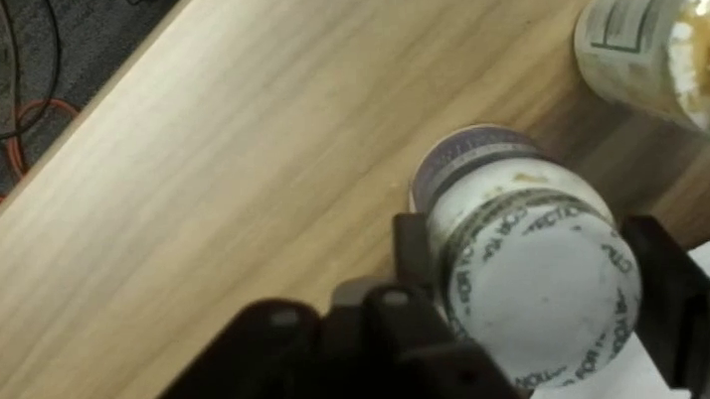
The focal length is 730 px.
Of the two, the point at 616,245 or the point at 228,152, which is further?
the point at 228,152

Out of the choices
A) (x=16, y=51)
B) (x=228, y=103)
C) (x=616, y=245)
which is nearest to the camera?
(x=616, y=245)

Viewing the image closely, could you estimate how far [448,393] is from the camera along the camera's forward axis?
9.3cm

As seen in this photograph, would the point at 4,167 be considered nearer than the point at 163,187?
No

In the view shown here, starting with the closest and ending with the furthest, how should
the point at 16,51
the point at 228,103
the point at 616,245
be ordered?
the point at 616,245 → the point at 228,103 → the point at 16,51

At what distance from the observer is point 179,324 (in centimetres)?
23.9

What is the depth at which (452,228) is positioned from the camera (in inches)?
6.14

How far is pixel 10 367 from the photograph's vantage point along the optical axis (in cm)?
24.5

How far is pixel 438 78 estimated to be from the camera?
21.7 cm

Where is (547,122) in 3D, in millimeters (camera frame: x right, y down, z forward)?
(59, -24, 219)

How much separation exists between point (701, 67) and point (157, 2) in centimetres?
122.5

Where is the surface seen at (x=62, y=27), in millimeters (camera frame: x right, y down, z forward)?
(-502, -298, 1268)

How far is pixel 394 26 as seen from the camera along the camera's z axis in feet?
0.699

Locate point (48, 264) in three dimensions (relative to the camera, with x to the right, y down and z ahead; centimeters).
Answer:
(-9.6, 2.0, 23.5)

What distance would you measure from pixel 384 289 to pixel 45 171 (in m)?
0.143

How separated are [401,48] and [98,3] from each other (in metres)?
1.172

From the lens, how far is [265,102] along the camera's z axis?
0.220 metres

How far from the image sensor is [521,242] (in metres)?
0.143

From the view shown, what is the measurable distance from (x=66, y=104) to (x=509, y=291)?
129.1 centimetres

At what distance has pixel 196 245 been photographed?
0.762 ft

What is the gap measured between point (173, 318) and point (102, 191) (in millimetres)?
46

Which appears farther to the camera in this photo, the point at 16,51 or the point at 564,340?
the point at 16,51

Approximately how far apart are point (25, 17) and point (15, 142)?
22.2 centimetres
